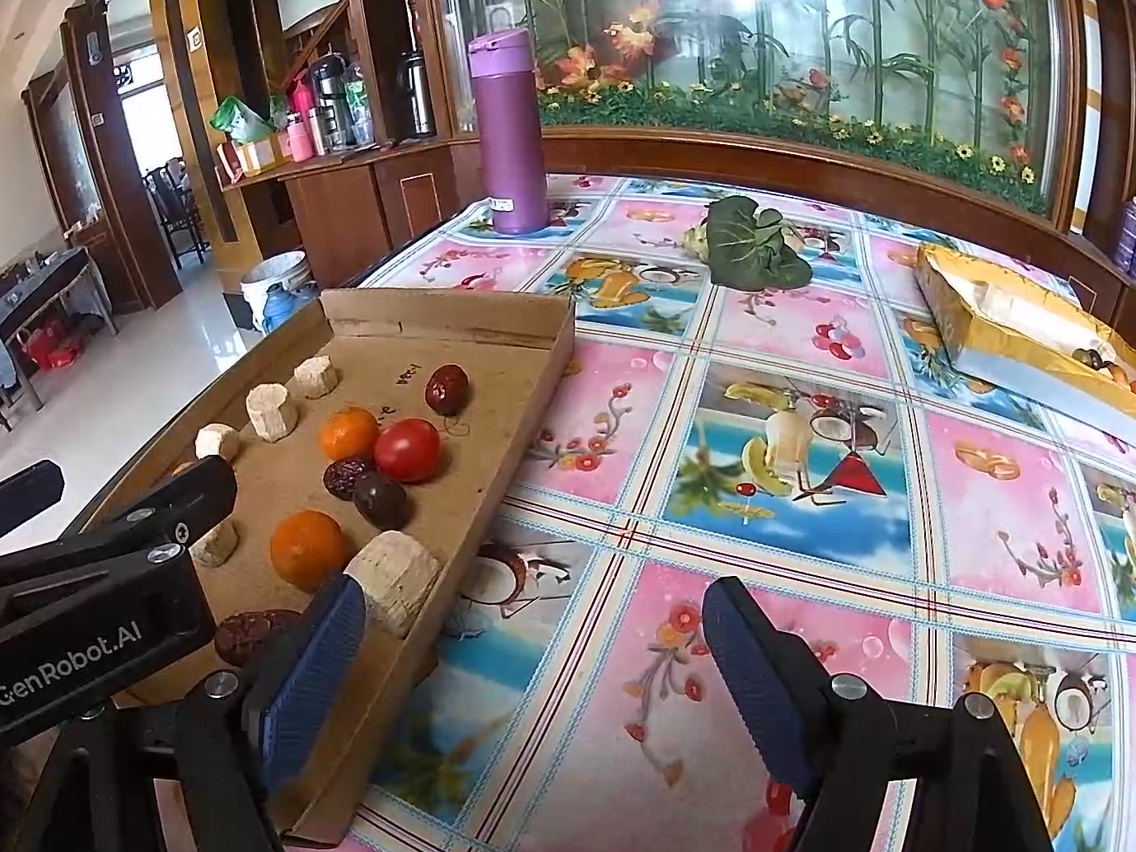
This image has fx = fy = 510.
If the purple flask and the red tomato at (408, 448) swapped places, would the purple flask end up farther from the camera than it is now? Format: JSON
Answer: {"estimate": "no"}
If a list named the purple flask as the bulky one and the red tomato at (408, 448) as the compact one, would the list contain an error? Format: JSON
Answer: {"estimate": "no"}
On a crowded shelf, which would be easier to squeeze into a gap, the red tomato at (408, 448) or the purple flask? Format: JSON
Answer: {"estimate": "the red tomato"}
First claim: the red tomato at (408, 448) is nearer the camera than the purple flask. Second claim: the purple flask is nearer the camera than the red tomato at (408, 448). Which is true, the first claim or the second claim? Format: JSON
Answer: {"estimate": "the first claim"}
